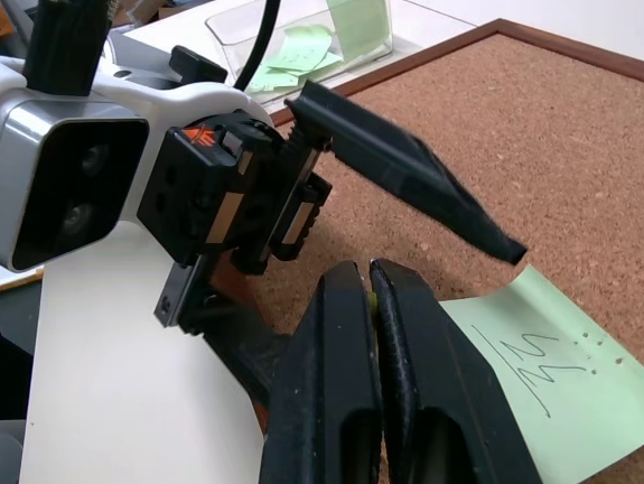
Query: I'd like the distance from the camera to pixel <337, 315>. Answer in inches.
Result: 2.8 in
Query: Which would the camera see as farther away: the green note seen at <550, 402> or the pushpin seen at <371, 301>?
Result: The green note
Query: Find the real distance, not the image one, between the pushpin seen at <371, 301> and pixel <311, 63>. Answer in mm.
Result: 345 mm
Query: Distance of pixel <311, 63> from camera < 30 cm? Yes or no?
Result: No
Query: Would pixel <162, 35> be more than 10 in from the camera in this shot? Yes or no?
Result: Yes
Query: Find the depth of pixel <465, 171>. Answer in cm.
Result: 23.0 cm
